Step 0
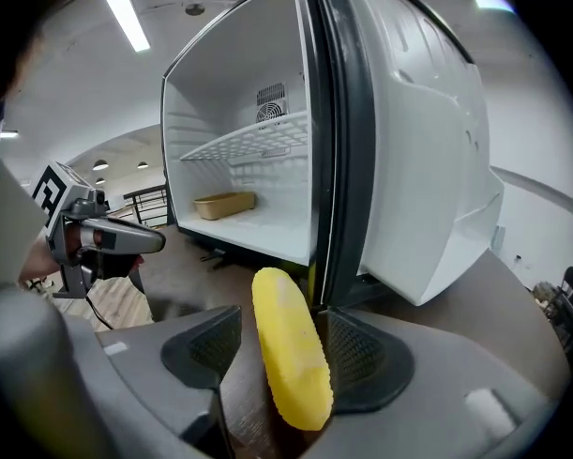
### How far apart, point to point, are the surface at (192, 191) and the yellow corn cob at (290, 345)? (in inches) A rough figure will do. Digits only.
17

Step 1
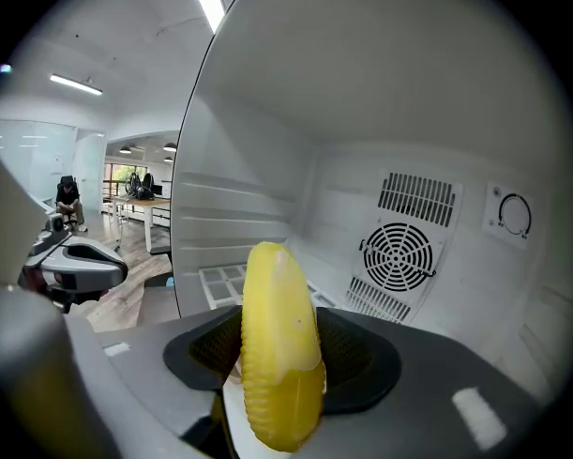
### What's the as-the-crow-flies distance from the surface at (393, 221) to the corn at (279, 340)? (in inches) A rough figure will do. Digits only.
7

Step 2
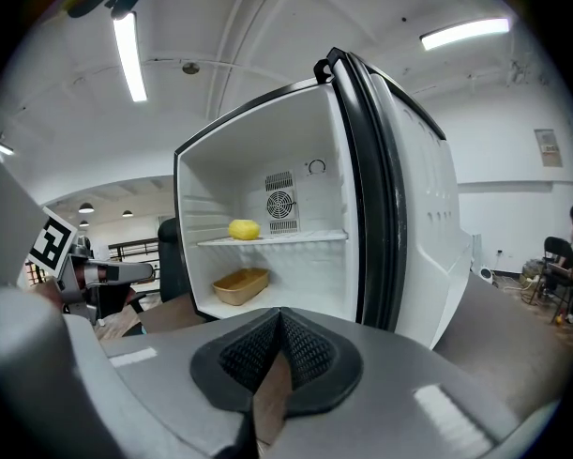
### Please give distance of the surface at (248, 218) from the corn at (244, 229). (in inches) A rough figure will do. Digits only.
8

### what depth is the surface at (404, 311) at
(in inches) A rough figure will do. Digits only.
5

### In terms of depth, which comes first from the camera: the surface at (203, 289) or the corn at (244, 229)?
corn at (244, 229)

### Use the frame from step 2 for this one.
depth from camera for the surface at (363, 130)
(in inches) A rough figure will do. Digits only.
5

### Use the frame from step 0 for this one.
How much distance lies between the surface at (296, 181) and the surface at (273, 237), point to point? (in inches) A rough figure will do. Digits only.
8

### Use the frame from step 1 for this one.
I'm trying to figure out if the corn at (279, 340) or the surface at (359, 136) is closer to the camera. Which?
corn at (279, 340)

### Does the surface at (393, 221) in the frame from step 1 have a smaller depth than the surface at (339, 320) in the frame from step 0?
Nope.

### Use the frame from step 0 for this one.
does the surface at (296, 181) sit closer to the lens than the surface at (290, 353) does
Nope.

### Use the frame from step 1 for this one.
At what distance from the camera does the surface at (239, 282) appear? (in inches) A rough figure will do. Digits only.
7

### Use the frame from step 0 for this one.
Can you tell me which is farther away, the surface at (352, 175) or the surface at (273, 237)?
surface at (273, 237)

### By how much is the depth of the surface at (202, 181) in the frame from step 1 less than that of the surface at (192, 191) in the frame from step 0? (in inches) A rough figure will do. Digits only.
8

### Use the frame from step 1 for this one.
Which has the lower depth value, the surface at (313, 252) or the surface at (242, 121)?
surface at (242, 121)

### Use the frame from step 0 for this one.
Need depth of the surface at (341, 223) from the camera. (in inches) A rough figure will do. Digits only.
4

